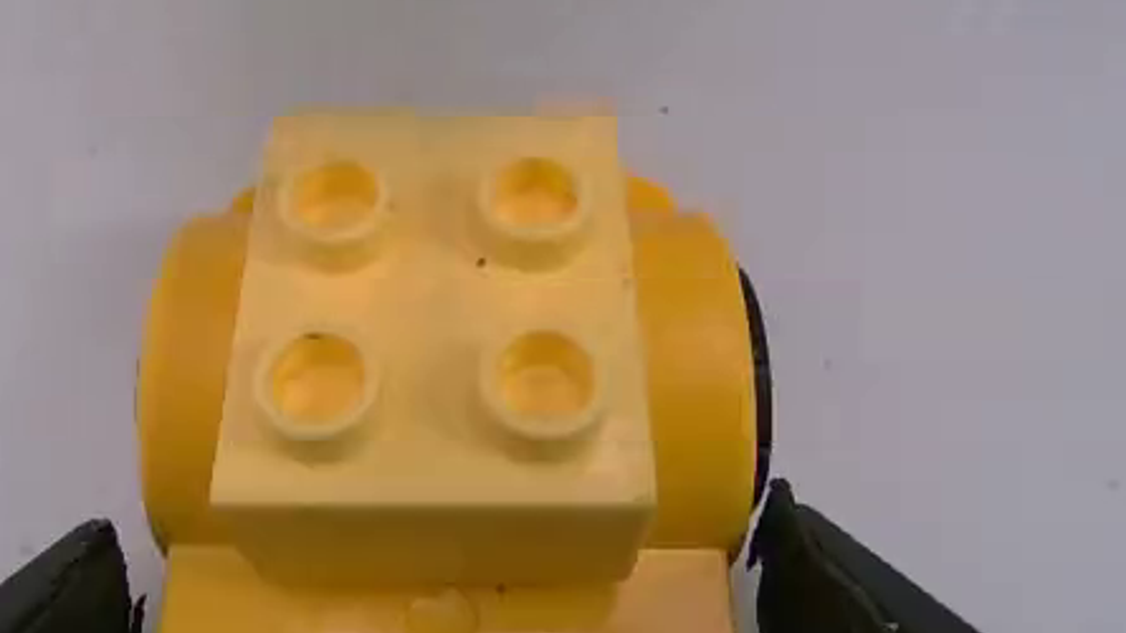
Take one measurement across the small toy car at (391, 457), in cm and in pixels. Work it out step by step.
True size: about 5.4 cm
Opposite edges: (142, 457), (765, 457)
Size in pixels = 765 - 142 = 623 px
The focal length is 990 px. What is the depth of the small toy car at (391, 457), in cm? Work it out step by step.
Depth = focal length * true size / size in pixels = 990 * 5.4 / 623 = 8.6 cm
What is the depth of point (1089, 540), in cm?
10.9
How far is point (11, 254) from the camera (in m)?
0.135
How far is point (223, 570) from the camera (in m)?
0.085
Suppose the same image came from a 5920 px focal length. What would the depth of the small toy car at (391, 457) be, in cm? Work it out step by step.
Depth = focal length * true size / size in pixels = 5920 * 5.4 / 623 = 51.3 cm
